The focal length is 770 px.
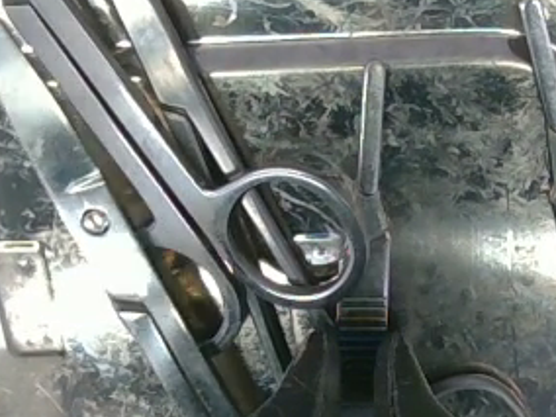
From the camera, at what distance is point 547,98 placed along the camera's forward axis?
12.9 cm

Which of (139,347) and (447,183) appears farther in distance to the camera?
(139,347)

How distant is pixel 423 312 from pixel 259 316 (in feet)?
0.103

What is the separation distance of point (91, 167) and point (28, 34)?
0.023 m

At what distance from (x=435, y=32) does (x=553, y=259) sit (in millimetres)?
47

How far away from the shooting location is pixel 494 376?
147 mm

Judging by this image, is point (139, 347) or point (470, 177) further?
point (139, 347)

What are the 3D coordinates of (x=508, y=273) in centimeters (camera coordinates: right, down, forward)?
(4.3, 1.2, 14.0)

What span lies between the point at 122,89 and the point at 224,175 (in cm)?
2.2

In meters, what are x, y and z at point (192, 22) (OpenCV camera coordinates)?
(-0.014, -0.032, 0.137)

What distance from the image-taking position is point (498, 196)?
136 millimetres

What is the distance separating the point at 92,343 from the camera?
161 mm

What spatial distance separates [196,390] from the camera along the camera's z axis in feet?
0.489

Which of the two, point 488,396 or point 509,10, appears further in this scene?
point 488,396

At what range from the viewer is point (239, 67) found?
0.138 m

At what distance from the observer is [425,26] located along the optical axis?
0.428 ft

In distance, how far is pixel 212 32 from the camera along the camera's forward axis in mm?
137

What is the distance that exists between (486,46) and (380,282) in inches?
1.77

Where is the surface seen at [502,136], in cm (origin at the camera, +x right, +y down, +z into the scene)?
(3.9, -1.3, 13.3)

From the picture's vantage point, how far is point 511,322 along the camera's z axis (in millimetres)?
143

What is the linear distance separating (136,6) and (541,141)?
0.072m
